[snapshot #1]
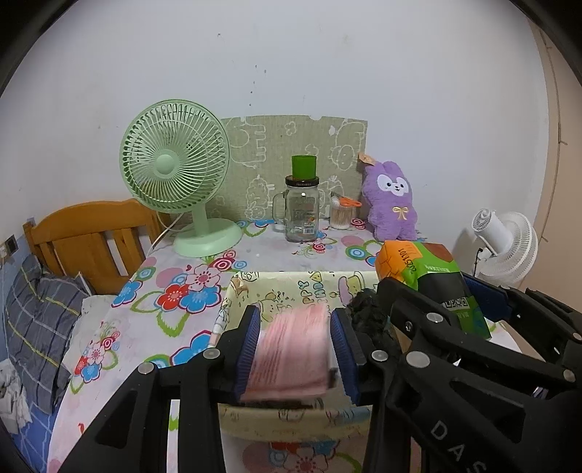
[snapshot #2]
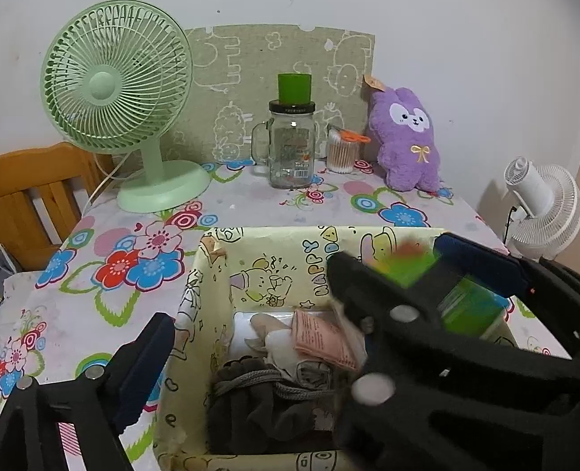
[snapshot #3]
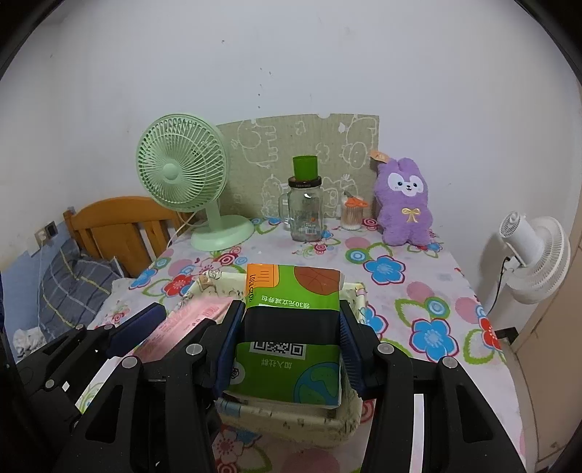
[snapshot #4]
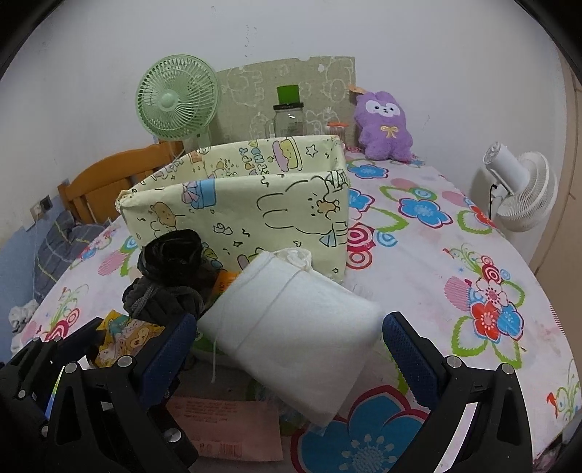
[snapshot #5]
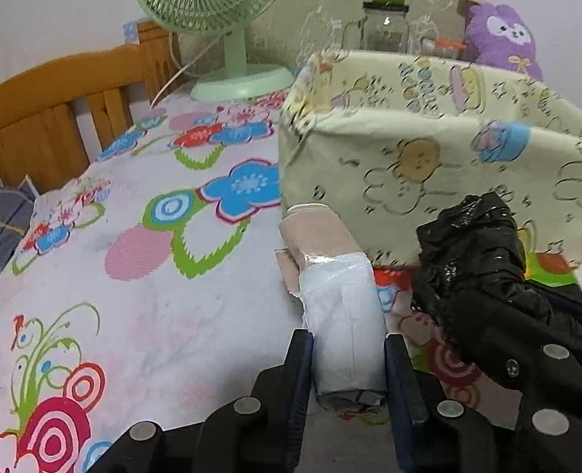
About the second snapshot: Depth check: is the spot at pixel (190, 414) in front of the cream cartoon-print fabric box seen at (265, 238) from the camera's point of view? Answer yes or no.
yes

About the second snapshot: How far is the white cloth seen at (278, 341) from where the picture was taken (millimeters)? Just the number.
167

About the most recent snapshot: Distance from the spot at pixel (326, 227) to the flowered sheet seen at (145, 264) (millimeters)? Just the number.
139

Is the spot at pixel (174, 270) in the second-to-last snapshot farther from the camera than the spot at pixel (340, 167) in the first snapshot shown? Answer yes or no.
no

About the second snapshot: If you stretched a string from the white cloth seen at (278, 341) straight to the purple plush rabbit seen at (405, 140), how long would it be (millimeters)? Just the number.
422

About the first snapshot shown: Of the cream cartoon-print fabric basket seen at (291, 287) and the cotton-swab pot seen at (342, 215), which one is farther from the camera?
cotton-swab pot

